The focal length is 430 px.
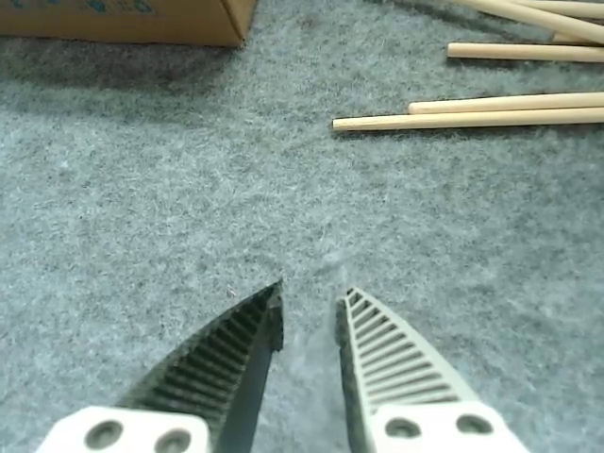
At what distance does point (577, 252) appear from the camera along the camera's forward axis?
15.0 centimetres

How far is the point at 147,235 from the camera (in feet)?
0.588

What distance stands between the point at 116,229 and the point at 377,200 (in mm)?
110

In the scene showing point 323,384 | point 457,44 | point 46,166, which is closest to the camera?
point 323,384

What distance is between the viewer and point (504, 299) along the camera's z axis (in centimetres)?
14.9

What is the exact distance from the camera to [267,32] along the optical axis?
0.198 m

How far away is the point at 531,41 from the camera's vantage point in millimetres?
175

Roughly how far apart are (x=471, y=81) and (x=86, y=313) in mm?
183

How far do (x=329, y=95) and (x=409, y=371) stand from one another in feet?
0.428

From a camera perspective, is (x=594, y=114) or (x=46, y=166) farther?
(x=46, y=166)

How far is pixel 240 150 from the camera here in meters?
0.183

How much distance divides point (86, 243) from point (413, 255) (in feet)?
0.447

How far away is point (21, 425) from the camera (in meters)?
0.166

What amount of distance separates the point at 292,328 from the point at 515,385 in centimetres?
7.8

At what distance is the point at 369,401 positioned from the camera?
7.7 centimetres

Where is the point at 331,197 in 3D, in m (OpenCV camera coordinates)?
(0.012, -0.011, 0.170)

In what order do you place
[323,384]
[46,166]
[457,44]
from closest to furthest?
[323,384] → [457,44] → [46,166]

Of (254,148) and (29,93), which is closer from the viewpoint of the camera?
(254,148)

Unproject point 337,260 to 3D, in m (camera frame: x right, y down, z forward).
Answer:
(0.013, 0.013, 0.163)

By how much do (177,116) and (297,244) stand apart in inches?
3.28

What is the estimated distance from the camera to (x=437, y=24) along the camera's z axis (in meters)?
0.185

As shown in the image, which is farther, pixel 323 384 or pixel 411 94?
pixel 411 94

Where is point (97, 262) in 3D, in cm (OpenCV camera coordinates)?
(-8.6, 1.5, 18.0)
